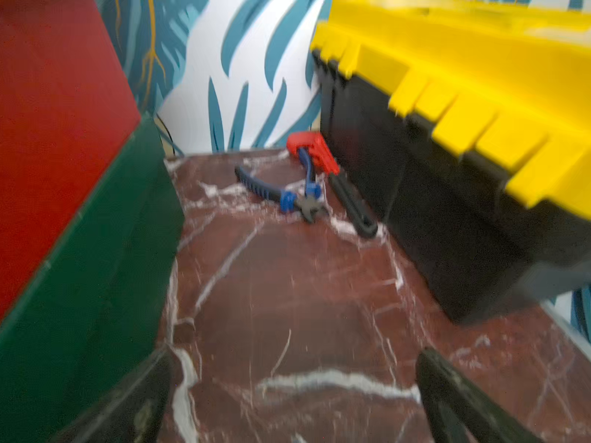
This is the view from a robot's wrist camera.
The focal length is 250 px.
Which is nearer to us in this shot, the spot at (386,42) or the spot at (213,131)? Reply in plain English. Of the spot at (386,42) and the spot at (213,131), nearest the camera position is the spot at (386,42).
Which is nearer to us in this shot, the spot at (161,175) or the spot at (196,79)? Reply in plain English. Of the spot at (161,175) and the spot at (196,79), nearest the camera position is the spot at (161,175).
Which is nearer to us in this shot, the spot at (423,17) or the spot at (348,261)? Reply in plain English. Of the spot at (423,17) and the spot at (348,261), nearest the camera position is the spot at (423,17).
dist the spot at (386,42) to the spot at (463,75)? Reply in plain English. The vector from the spot at (386,42) to the spot at (463,75) has a length of 9.1 centimeters.
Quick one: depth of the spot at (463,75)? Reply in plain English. Along the camera's viewing axis, the spot at (463,75) is 15.5 centimeters out.
